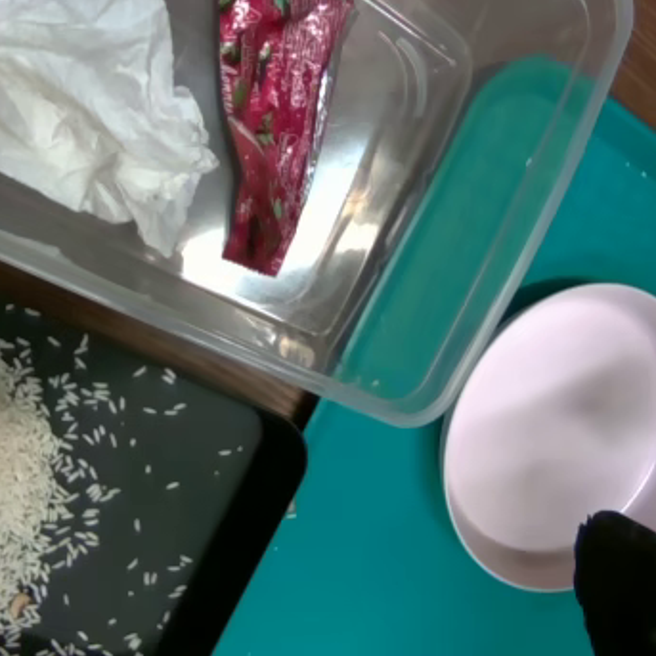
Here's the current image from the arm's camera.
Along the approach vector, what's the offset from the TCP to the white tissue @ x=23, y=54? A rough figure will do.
18 centimetres
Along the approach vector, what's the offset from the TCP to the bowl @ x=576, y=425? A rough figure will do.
24 centimetres
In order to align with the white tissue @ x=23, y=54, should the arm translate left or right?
Left
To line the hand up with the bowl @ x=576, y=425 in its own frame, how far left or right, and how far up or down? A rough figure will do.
18 centimetres to the right, 16 centimetres down
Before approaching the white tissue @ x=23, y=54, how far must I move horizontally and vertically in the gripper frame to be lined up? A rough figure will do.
10 centimetres to the left, 6 centimetres up
